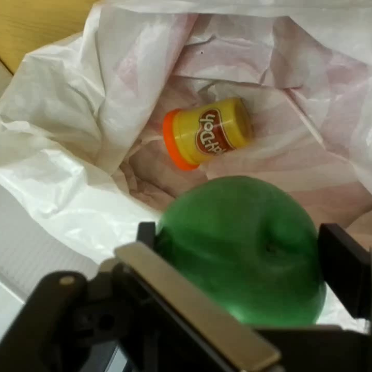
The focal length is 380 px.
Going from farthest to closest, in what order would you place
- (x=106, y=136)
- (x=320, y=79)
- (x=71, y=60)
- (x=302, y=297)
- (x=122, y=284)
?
(x=106, y=136)
(x=71, y=60)
(x=320, y=79)
(x=302, y=297)
(x=122, y=284)

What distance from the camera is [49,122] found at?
27.0cm

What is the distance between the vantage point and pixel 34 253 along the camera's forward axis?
32.3 centimetres

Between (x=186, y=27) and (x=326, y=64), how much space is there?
0.305 feet

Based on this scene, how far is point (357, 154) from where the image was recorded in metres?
0.264

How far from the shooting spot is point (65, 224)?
0.242m

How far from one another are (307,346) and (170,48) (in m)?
0.219

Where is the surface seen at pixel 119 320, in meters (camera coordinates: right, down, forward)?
(-0.020, 0.041, 0.113)

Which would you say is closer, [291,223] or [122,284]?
[122,284]

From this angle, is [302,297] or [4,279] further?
[4,279]

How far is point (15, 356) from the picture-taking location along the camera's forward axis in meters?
0.078

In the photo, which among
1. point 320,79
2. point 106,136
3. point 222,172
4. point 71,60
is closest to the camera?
point 320,79

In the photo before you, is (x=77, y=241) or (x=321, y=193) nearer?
(x=77, y=241)

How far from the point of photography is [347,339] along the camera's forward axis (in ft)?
0.300

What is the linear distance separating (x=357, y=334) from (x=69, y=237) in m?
0.202

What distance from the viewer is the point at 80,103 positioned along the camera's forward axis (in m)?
0.287

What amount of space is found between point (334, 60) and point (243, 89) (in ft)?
0.214

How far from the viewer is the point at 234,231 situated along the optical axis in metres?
0.141

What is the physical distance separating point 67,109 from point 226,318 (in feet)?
0.765

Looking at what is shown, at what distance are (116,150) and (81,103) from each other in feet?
0.155

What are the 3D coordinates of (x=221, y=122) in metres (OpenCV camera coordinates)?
(0.025, -0.045, 0.270)

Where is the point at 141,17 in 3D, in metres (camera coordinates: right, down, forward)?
(-0.030, -0.113, 0.254)

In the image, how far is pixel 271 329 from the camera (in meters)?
0.093
